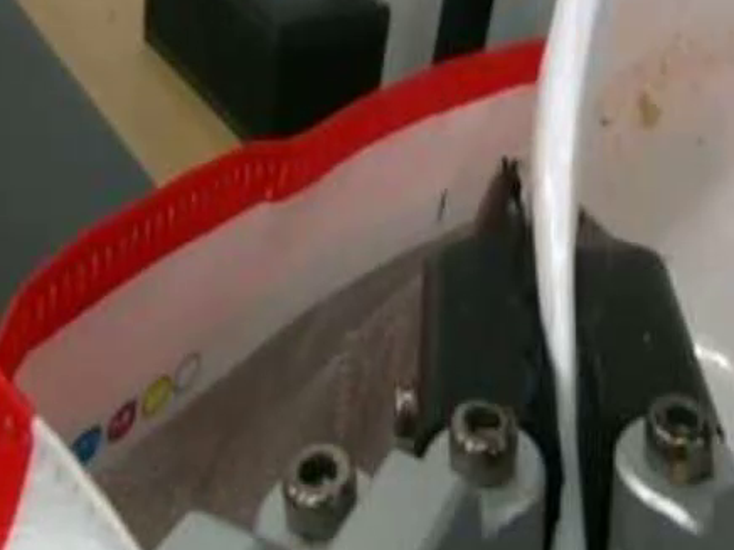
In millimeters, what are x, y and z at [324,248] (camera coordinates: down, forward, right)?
(-5, 194, -10)

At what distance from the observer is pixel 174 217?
7.15 inches

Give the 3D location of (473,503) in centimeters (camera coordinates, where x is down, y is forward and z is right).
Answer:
(1.7, 8.2, 1.1)

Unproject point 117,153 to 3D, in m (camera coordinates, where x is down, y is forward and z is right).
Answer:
(-0.071, 0.656, -0.192)

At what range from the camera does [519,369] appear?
9.8 cm

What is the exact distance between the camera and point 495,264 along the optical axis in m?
0.115

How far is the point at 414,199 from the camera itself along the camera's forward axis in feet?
0.643

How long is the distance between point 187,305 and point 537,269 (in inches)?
3.97

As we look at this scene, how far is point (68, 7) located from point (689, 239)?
745 millimetres

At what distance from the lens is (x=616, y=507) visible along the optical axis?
8.8cm

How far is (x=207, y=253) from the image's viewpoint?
0.616ft

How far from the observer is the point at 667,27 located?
0.586 feet

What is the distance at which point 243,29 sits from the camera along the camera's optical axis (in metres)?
0.662

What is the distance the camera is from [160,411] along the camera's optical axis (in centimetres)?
19.6

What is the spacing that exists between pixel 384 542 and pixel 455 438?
16 mm

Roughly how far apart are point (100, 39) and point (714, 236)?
697mm
